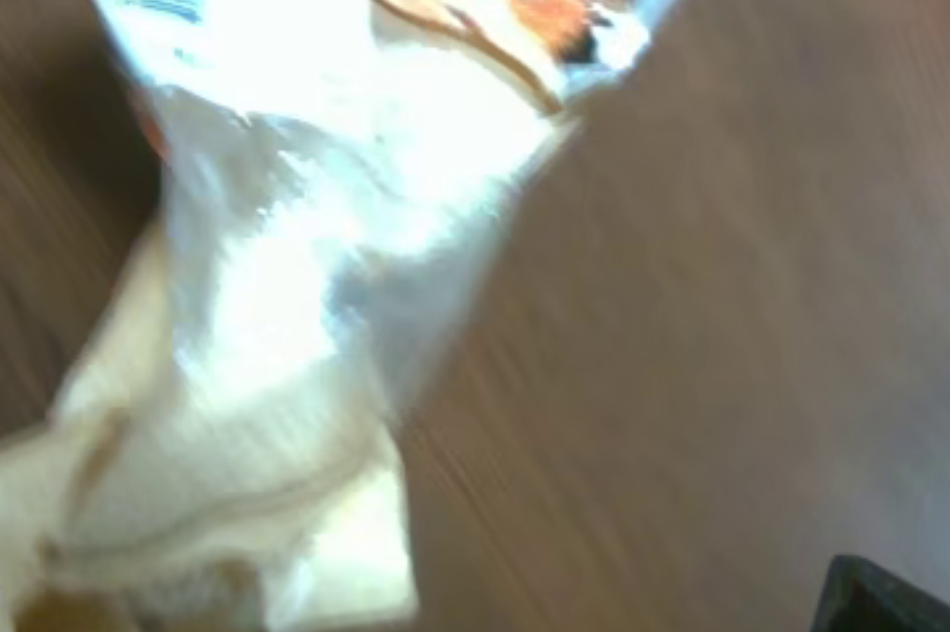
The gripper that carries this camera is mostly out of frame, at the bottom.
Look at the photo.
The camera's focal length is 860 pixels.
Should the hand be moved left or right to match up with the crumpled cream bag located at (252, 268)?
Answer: I'm going with left.
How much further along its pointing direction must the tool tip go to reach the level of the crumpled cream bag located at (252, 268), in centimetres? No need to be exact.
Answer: I'd say 7 cm.
